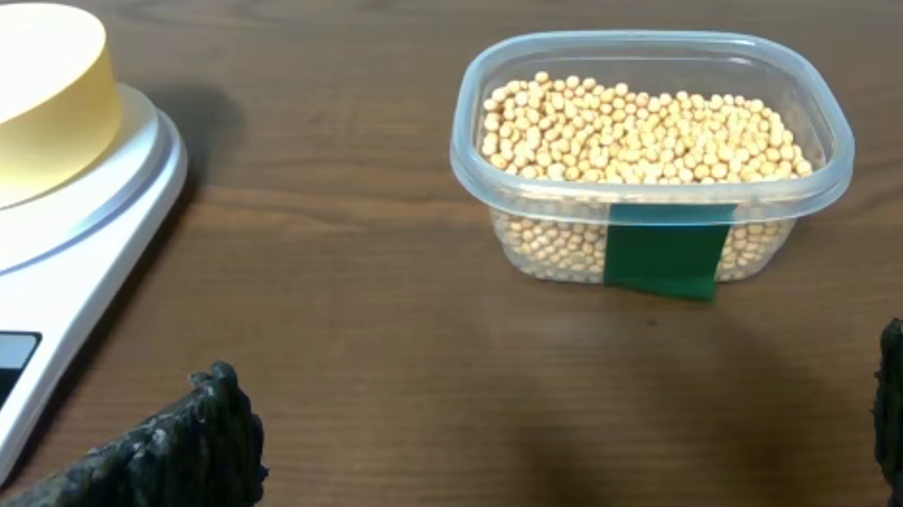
**For alignment with the green label, would you move the gripper left or right?**
From the hand's current position, the green label is to the right.

**distance camera the green label**
In this image, the depth of the green label is roughly 256 mm.

